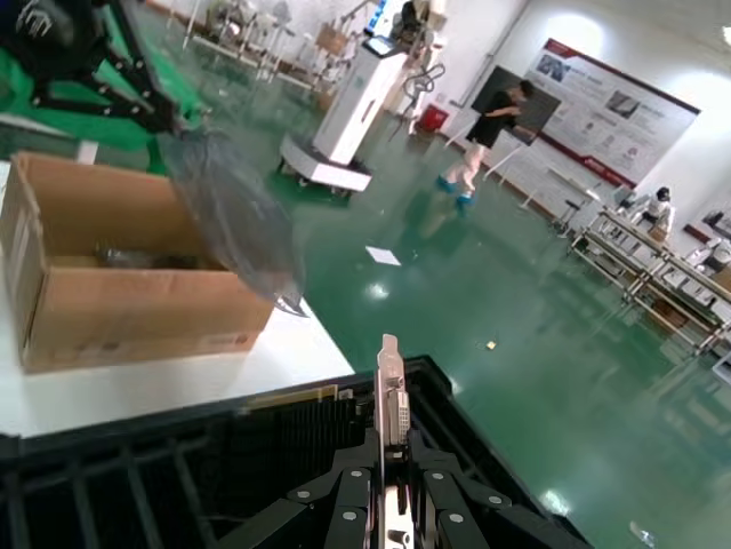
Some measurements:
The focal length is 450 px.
- How far from the camera would you say the point at (274, 229) is, in centimeters?
- roughly 34 centimeters
- For the point at (611, 21) and the point at (653, 509), which is farther from the camera?
- the point at (611, 21)
- The point at (173, 418) is less than 80 centimeters from camera, true?
- yes
- Depth estimate for the point at (549, 230), please. Answer in centimeters.
- roughly 674 centimeters
